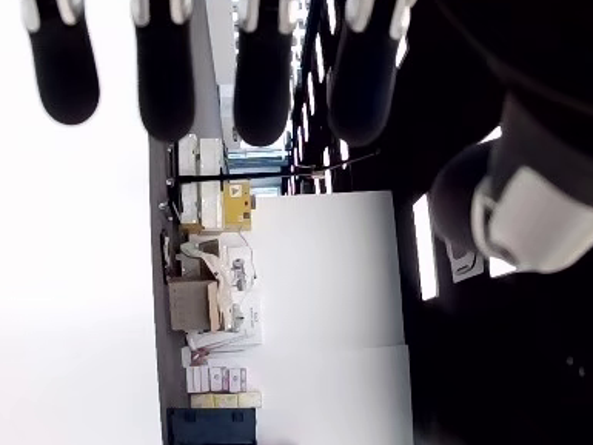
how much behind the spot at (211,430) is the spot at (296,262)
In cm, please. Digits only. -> 77
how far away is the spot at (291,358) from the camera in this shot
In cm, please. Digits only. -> 405
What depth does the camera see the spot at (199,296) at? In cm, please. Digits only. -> 369
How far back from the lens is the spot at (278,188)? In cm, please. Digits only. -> 424
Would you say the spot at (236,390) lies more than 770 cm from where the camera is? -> No
